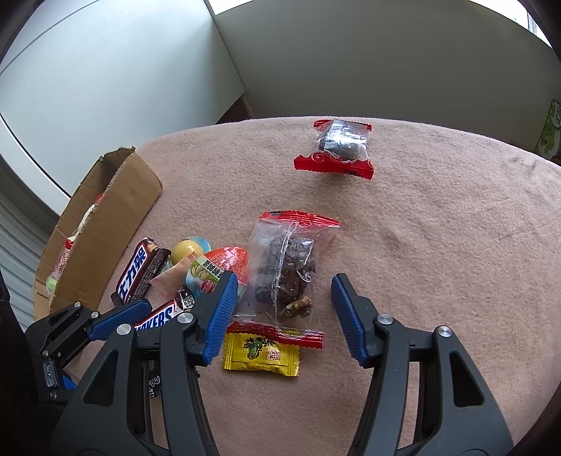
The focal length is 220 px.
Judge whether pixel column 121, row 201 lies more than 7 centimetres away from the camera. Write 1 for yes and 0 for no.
1
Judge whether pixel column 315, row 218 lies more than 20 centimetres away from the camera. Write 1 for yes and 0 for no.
0
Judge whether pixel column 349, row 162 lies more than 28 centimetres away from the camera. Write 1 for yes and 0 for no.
0
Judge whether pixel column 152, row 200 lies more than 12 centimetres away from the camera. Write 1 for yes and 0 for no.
1
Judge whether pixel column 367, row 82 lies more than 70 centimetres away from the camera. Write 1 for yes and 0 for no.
0
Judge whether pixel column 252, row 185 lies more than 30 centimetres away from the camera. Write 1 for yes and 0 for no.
0
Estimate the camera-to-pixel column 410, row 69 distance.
39.4 centimetres
